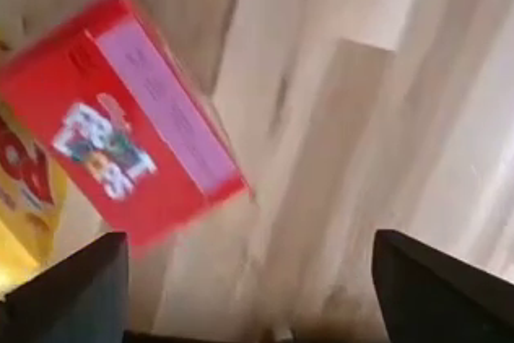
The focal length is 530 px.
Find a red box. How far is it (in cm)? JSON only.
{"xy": [93, 88], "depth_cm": 14.2}
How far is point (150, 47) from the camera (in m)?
0.139
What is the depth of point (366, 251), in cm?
32.2
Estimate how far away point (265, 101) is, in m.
0.277
